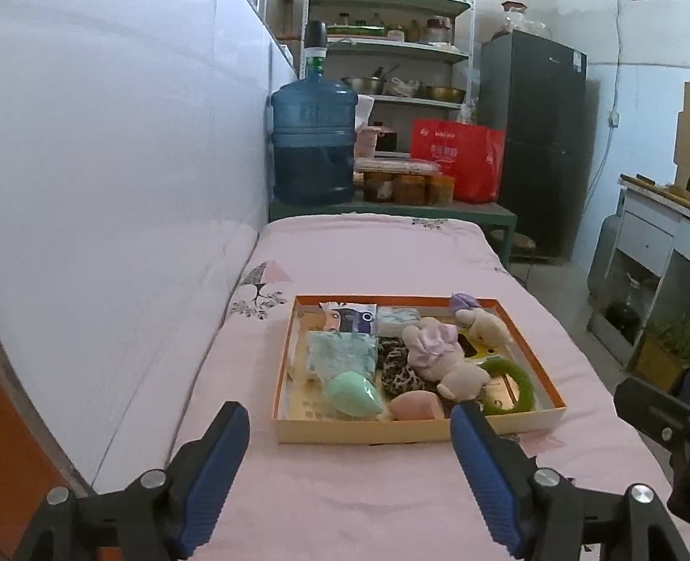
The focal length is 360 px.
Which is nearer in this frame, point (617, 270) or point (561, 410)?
point (561, 410)

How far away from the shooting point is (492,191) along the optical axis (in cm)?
120.4

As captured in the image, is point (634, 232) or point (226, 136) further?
point (634, 232)

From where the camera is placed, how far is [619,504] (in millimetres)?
55

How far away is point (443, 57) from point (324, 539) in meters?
2.398

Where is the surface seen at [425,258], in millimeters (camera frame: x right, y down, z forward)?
(163, -45, 713)

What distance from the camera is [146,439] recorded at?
26.1 cm

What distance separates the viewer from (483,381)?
0.334m

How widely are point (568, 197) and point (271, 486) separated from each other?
245.8 centimetres

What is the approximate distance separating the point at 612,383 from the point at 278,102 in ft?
5.116

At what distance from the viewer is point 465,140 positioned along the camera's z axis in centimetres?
111.9

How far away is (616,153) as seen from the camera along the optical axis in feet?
5.355

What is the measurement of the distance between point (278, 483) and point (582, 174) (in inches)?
99.20

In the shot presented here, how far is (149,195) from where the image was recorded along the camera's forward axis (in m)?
0.301

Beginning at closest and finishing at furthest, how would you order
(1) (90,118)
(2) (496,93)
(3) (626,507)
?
(3) (626,507) < (1) (90,118) < (2) (496,93)

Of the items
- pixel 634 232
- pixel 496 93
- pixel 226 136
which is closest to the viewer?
pixel 226 136

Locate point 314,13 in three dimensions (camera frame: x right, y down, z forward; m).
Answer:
(-0.203, -1.757, 1.852)

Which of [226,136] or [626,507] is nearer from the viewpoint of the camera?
[626,507]

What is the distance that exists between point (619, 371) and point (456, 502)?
1.404 meters

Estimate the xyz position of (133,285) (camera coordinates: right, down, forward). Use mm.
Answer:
(-185, 1, 273)

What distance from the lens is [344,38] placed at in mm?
1705

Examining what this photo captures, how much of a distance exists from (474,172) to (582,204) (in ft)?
4.842

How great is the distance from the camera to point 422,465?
0.935 ft
